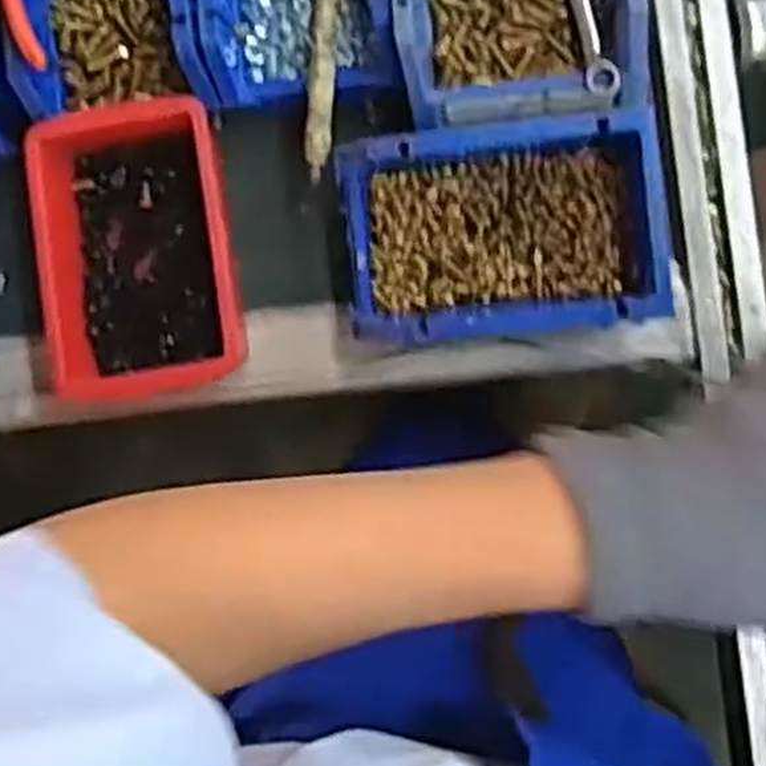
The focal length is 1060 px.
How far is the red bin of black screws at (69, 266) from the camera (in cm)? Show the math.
Opposite edges: (109, 105), (155, 400)
Physical span ≈ 16.1 cm
Apparent span = √((155 − 109)² + (400 − 105)²) = 299 px
Depth = focal length × physical span / apparent span = 1060 × 16.1 / 299 = 57.1 cm
